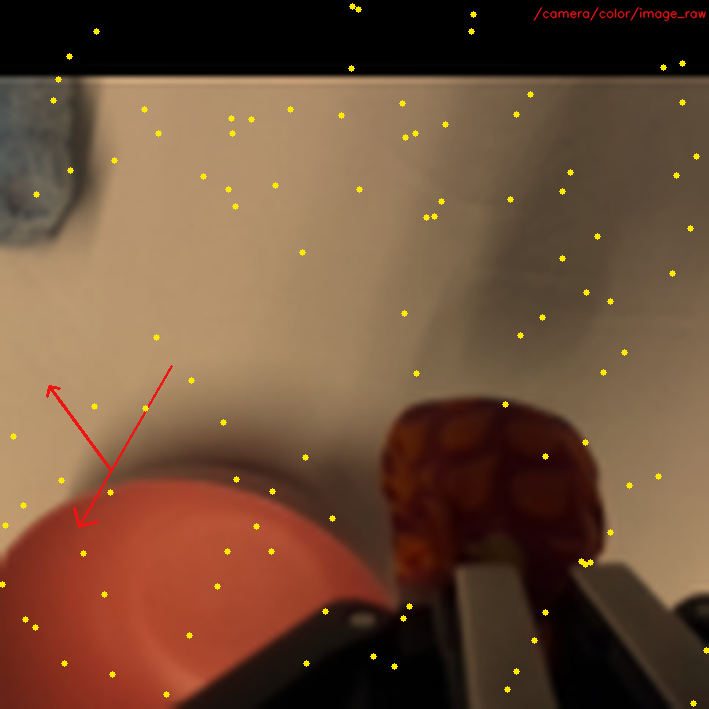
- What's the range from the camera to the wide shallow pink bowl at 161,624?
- Around 0.307 metres
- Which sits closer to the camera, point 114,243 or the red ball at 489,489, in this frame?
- The red ball at 489,489
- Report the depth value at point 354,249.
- Around 0.278 metres
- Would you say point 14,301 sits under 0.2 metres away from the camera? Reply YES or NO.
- NO
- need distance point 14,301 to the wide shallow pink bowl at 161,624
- Around 0.152 metres
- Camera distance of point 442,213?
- Around 0.272 metres
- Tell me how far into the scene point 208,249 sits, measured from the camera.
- Around 0.282 metres
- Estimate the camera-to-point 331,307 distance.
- Around 0.282 metres
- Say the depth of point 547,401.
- Around 0.281 metres
